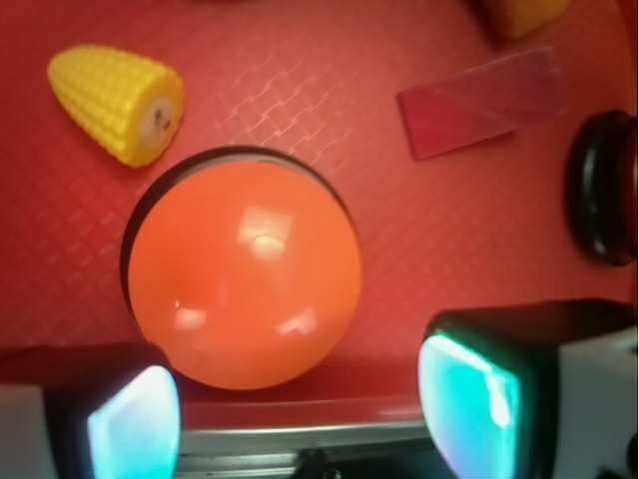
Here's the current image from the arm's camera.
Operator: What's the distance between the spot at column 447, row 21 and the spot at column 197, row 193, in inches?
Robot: approx 5.2 inches
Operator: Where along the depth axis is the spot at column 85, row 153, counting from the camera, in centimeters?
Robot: Depth: 10.9 centimeters.
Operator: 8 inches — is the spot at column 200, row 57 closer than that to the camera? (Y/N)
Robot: Y
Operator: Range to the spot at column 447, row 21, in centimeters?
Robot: About 13.7 centimeters from the camera.
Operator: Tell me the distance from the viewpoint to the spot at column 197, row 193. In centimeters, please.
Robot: The camera is 9.1 centimeters from the spot at column 197, row 193.
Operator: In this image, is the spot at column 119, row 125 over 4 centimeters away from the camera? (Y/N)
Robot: Y
